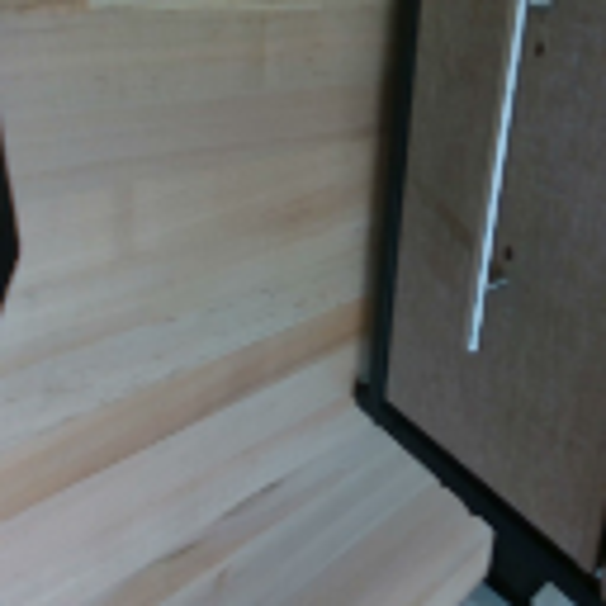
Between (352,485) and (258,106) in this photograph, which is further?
(352,485)

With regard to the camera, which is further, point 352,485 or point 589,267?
point 352,485

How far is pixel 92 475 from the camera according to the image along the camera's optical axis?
0.402 meters

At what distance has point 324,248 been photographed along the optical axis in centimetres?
48.7

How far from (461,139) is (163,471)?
0.967 feet

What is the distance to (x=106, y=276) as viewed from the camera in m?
0.373

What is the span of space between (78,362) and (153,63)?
148 millimetres

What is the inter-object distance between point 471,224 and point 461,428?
12.7 cm

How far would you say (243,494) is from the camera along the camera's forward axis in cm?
49.7

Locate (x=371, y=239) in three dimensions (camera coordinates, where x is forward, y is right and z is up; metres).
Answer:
(0.523, 0.061, 0.042)

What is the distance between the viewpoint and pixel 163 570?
460 mm

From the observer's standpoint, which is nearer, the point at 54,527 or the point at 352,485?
the point at 54,527

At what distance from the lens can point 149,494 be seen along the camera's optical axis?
434 mm

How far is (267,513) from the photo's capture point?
20.52 inches

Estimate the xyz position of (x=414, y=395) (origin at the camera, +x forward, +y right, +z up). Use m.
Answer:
(0.520, 0.098, -0.062)

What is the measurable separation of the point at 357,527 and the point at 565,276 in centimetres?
31.5

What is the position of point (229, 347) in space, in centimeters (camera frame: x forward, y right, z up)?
(44.9, -5.7, -2.7)

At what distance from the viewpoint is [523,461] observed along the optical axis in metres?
0.443

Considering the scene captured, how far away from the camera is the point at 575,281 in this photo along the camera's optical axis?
0.395 m

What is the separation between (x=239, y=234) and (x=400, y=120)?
165 mm

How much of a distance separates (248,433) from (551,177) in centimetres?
27.1
